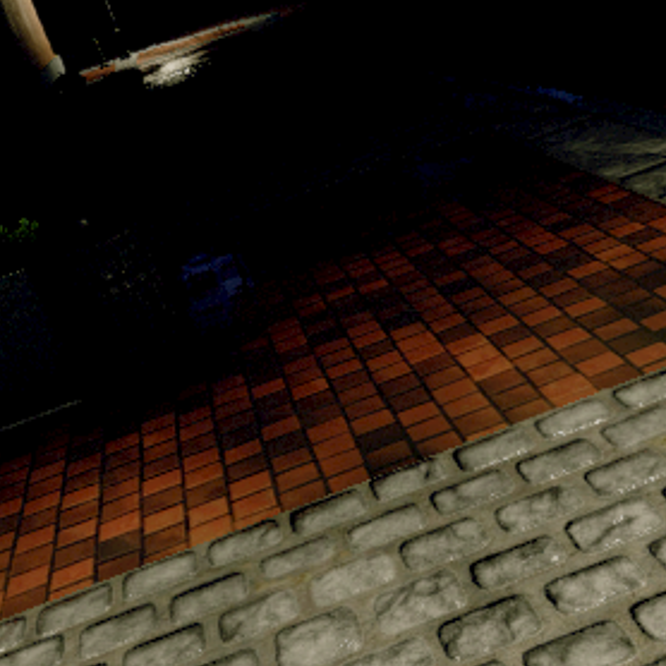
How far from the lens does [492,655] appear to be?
2.30m

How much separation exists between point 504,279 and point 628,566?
6.77ft

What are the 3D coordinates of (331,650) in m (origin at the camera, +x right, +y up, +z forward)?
(-0.01, -0.98, 2.45)

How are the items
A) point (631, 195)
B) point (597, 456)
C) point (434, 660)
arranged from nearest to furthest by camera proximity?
point (434, 660) → point (597, 456) → point (631, 195)

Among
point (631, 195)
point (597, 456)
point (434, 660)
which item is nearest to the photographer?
point (434, 660)

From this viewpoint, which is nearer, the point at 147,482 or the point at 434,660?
the point at 434,660

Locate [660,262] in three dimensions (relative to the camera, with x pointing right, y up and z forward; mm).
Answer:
(1636, 364, 3965)

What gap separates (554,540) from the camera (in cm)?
260

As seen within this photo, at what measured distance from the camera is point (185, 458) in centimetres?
359

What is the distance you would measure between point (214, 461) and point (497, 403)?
1.29 m

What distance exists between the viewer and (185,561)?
297 cm

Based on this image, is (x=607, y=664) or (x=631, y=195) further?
(x=631, y=195)

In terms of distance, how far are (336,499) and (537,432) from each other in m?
0.83

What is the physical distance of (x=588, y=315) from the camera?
3.72 metres

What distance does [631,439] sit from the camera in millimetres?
2899

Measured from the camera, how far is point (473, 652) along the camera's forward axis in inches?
91.4

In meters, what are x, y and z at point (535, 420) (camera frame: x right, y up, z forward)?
(0.80, -0.34, 3.13)

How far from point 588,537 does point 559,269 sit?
194 centimetres

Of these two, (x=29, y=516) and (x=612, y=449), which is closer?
(x=612, y=449)

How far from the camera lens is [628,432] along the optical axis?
2.93 metres

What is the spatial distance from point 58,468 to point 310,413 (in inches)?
52.0

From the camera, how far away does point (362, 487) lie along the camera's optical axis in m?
3.06

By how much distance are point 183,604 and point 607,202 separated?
11.2 feet
